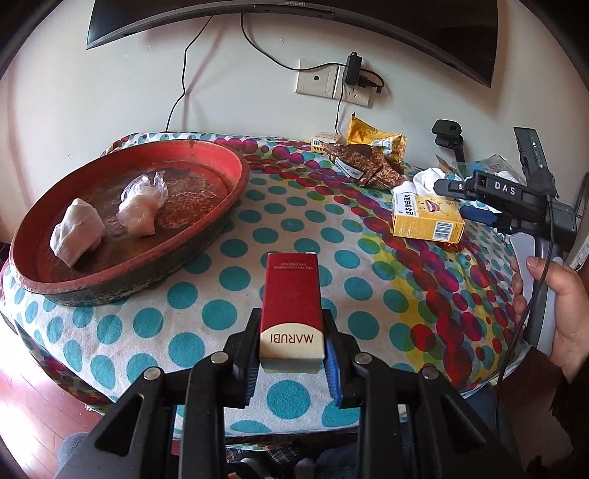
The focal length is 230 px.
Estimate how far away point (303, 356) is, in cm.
8.8
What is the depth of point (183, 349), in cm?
12.2
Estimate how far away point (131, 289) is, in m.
0.134
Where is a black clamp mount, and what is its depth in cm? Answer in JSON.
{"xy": [447, 135], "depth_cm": 38.5}
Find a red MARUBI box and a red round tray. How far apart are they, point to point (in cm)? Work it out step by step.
Red MARUBI box: pixel (292, 306), depth ≈ 10.4 cm
Red round tray: pixel (206, 155), depth ≈ 30.8 cm
Difference in the image plane ≈ 22.0 cm
Depth difference = 30.8 − 10.4 = 20.4 cm
Straight-line distance = √(difference in the image plane² + depth difference²) = √(22.0² + 20.4²) = 30.0 cm
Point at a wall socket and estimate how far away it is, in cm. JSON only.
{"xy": [331, 83], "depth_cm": 38.4}
